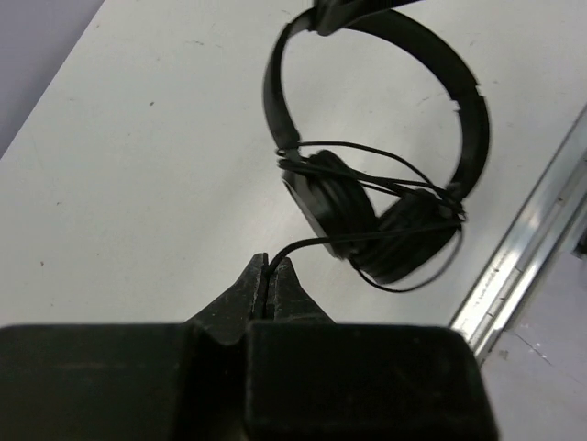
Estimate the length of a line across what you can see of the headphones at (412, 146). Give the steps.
True size ≈ 14.7 cm
Edges: (277, 146), (489, 146)
Size in the image = 489 − 277 = 212 px
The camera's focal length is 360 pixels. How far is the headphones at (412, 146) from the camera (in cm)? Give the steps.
Distance from the camera = focal length × true size / size in the image = 360 × 14.7 / 212 = 25.0 cm
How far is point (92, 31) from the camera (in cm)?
59.7
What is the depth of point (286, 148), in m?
0.222
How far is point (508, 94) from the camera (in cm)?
37.7
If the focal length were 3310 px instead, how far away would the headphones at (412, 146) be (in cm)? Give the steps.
Distance from the camera = focal length × true size / size in the image = 3310 × 14.7 / 212 = 229.5 cm
